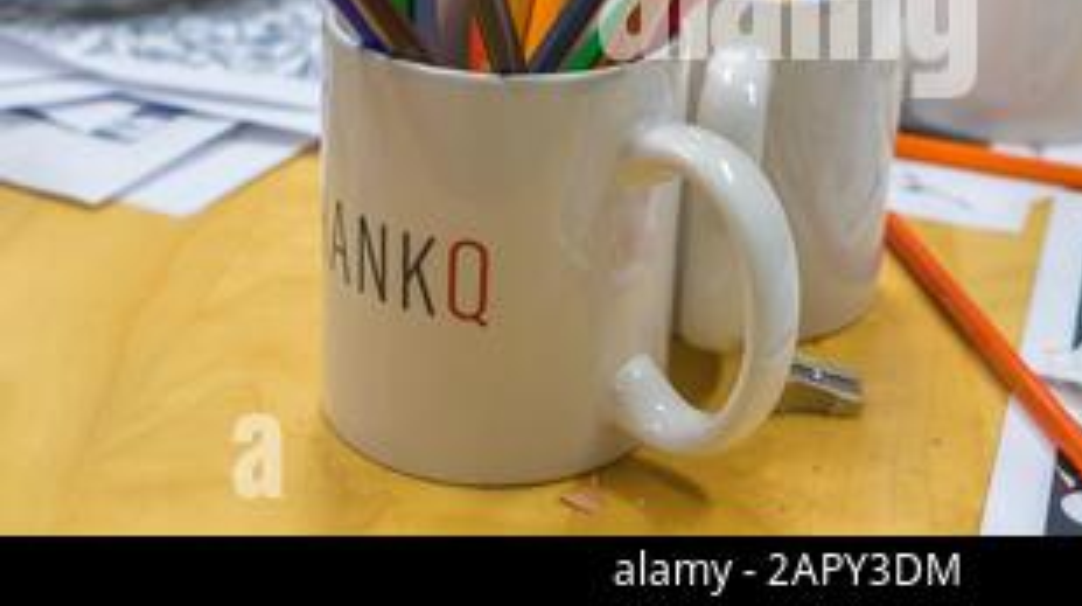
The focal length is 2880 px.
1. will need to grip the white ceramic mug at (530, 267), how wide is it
125 mm
